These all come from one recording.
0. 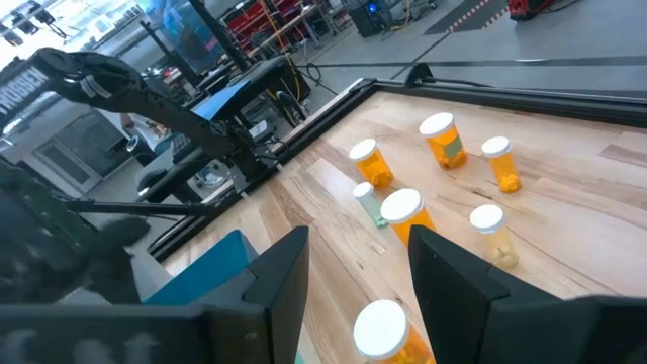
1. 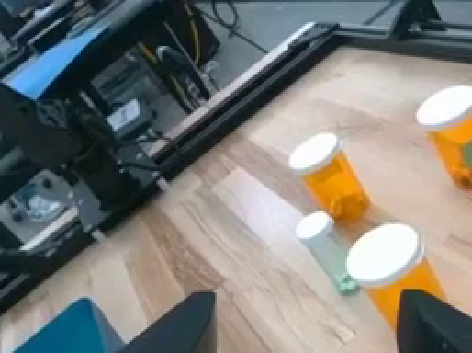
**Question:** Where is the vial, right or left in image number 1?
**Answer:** right

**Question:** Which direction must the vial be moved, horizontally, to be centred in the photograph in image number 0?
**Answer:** left

